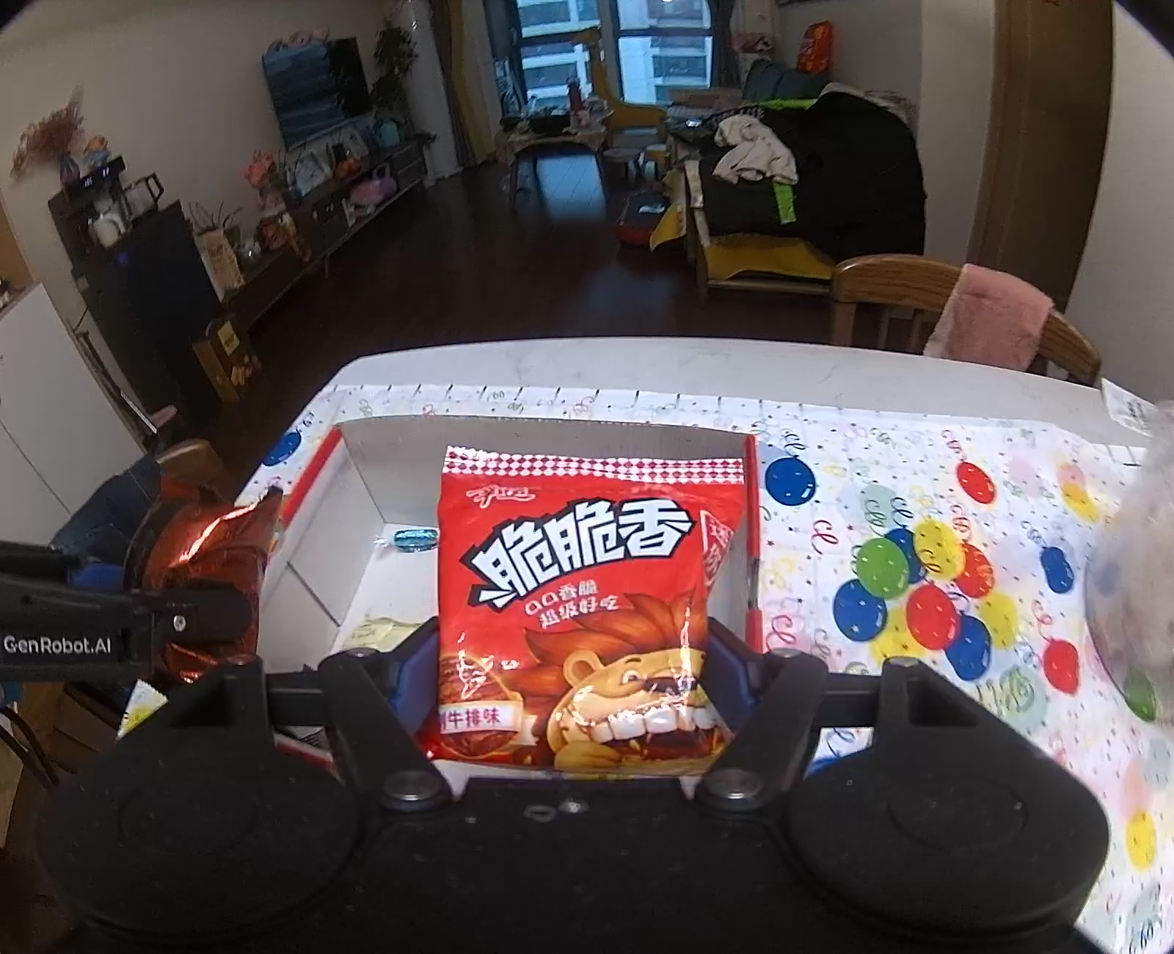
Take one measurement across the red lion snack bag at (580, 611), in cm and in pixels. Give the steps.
Physical span ≈ 6.6 cm
Endpoints: (438, 606), (706, 617)
Apparent span = √((706 - 438)² + (617 - 606)²) = 268 px
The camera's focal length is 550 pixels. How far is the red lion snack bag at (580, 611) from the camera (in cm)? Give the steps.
Depth = focal length · physical span / apparent span = 550 · 6.6 / 268 = 13.5 cm
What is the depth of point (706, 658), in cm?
11.9
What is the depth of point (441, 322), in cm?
214.8
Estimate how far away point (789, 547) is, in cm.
37.0
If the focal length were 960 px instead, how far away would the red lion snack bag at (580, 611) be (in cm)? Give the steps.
Depth = focal length · physical span / apparent span = 960 · 6.6 / 268 = 23.6 cm
